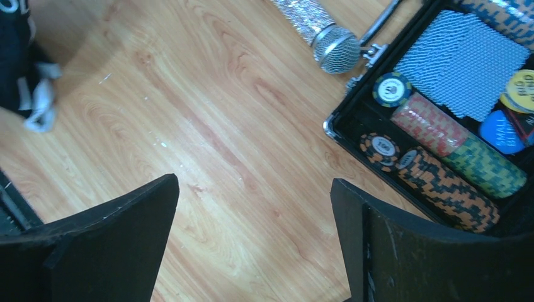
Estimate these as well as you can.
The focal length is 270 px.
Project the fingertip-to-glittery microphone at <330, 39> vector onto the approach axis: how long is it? Around 19.9 cm
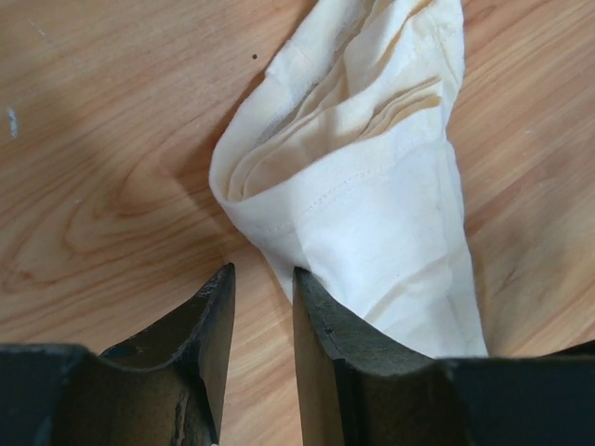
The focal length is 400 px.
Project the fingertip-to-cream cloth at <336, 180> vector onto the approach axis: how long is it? Around 1.5 cm
